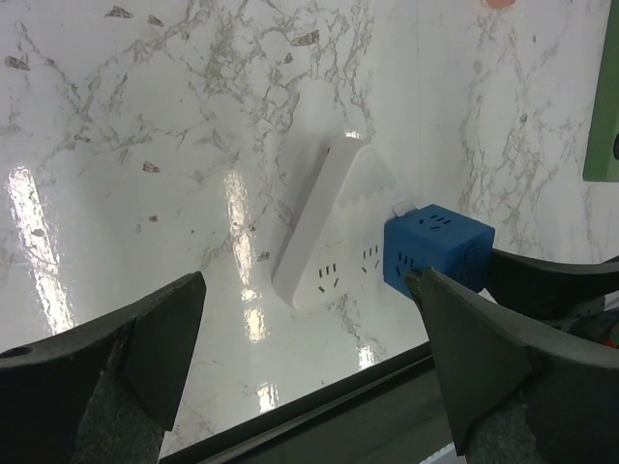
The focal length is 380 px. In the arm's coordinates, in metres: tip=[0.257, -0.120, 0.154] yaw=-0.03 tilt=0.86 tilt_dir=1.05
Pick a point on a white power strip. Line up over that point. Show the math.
White power strip: at (334, 251)
Spot straight below the gripper: (217, 233)
Gap right in the picture ≈ 0.081 m
Gap up in the picture ≈ -0.017 m
Picture right, in the arm's axes = (cos(yaw), sin(yaw)) = (cos(-0.03), sin(-0.03)) = (1.000, -0.030)
Picture up, in the arm's axes = (-sin(yaw), cos(yaw)) = (0.030, 1.000)
Move = gap right · picture right + gap up · picture up = 0.081 · (1.000, -0.030) + (-0.017) · (0.030, 1.000) = (0.080, -0.019) m
New position = tip + move = (0.257, -0.120) + (0.080, -0.019) = (0.337, -0.139) m
Length of the move = √(0.080² + (-0.019)²) = 0.082 m
Already lined up (within 0.02 m)? 0.082 ≥ 0.02, so no
